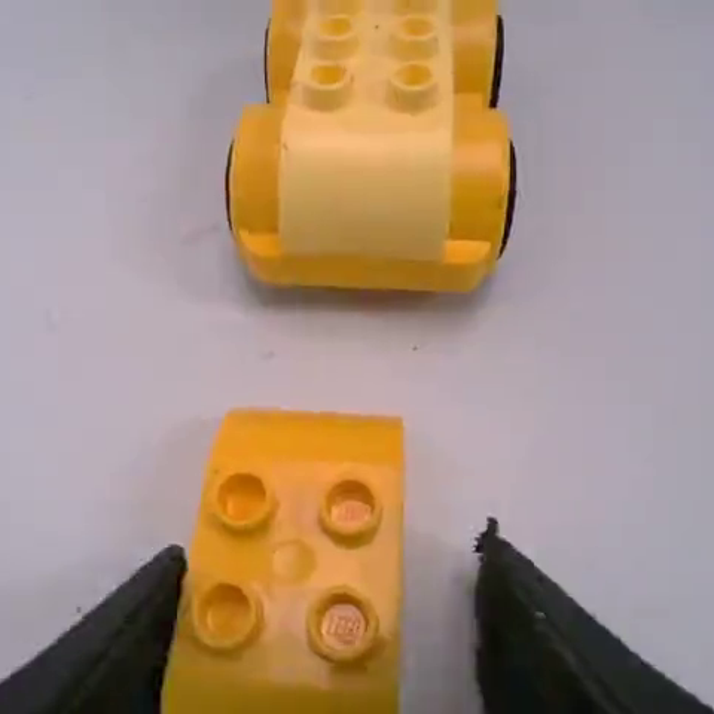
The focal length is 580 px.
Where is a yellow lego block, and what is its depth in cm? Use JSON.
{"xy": [371, 177], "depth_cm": 10.5}
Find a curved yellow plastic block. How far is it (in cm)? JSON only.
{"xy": [292, 601], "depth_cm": 8.0}
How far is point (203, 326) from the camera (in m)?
0.13
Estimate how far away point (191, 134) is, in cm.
16.9
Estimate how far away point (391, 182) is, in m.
0.10
